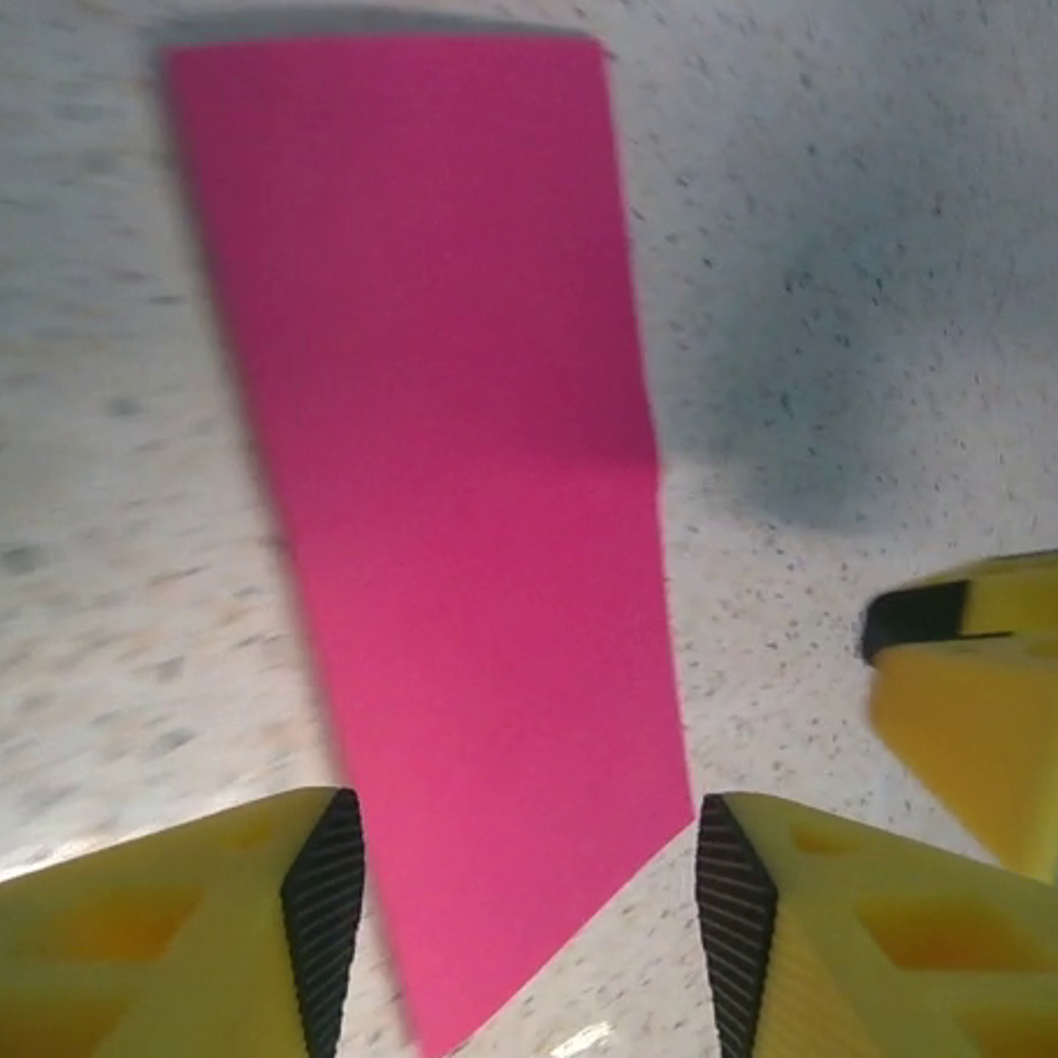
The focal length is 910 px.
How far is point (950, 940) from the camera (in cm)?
6.9
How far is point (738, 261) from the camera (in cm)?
22.7
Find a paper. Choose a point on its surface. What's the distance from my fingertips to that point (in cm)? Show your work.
Where the fingertips would meet: pixel (529, 831), depth: about 9.3 cm
Paper: pixel (411, 212), depth: about 16.4 cm
Forward = object depth - fingertip depth = 16.4 - 9.3 = 7.1 cm
Right of the fingertips: about -2.0 cm
Down from the fingertips: about -8.6 cm
Distance = sqrt(forward^2 + right^2 + down^2) = sqrt(7.1^2 + (-2.0)^2 + (-8.6)^2) = 11.3 cm
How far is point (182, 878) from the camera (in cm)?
7.0
